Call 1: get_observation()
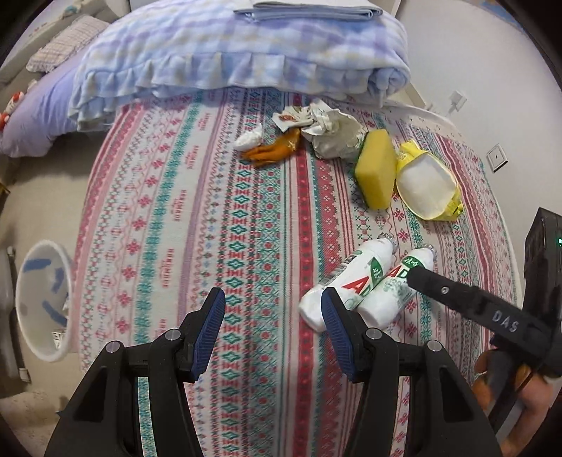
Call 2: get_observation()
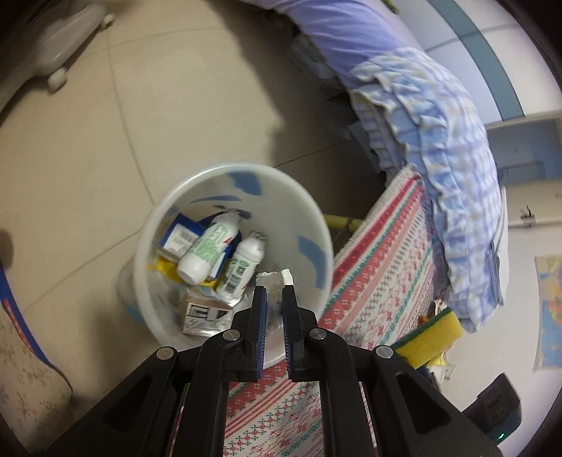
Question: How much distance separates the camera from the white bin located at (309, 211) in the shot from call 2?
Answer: 21.6 cm

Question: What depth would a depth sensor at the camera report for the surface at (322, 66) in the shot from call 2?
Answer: 57.5 cm

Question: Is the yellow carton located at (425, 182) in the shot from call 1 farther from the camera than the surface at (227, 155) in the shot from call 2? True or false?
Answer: false

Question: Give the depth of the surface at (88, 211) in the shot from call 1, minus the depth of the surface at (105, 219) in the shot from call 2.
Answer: -13.7 cm

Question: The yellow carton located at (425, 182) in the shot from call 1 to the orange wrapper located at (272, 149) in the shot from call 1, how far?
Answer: 19.5 cm

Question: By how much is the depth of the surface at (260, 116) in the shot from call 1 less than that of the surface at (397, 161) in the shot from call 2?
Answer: 10.4 cm

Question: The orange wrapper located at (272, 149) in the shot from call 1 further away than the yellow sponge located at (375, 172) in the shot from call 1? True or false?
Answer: true

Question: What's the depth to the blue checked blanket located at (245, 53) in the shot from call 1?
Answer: 22.1 cm

